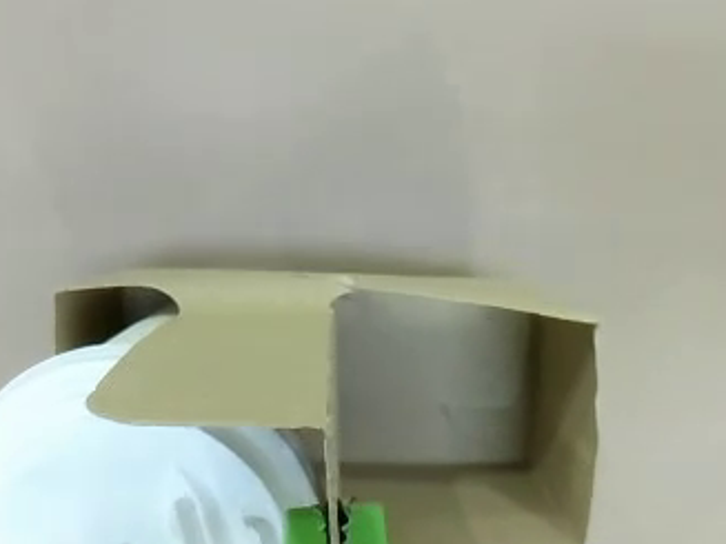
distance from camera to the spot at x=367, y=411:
16.4 inches
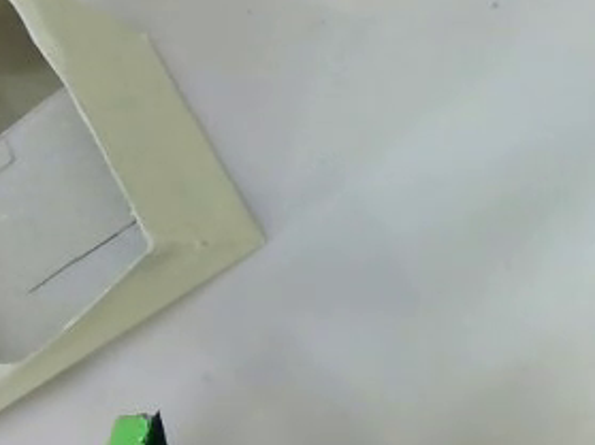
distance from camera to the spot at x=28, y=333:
10.4 inches
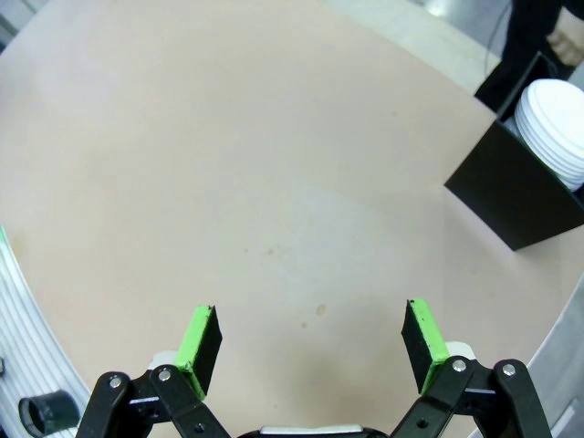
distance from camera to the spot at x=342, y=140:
14.1 inches
